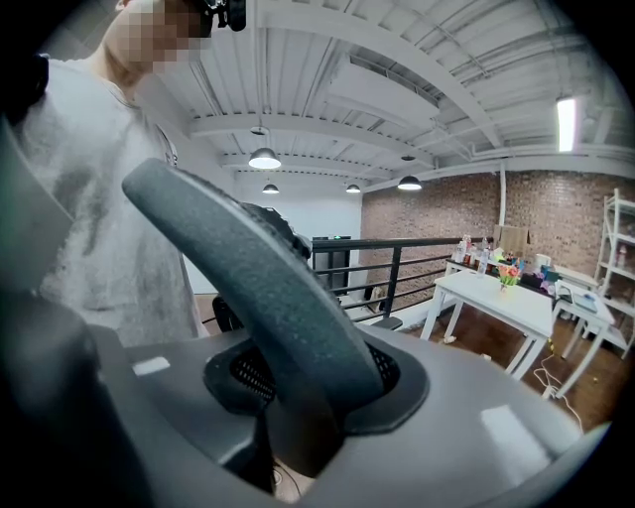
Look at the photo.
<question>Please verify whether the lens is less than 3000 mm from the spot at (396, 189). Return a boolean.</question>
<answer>false</answer>
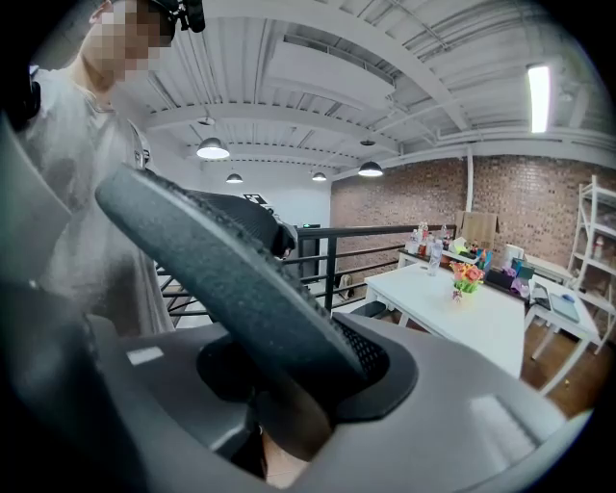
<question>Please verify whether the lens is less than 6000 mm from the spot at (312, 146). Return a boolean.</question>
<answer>true</answer>
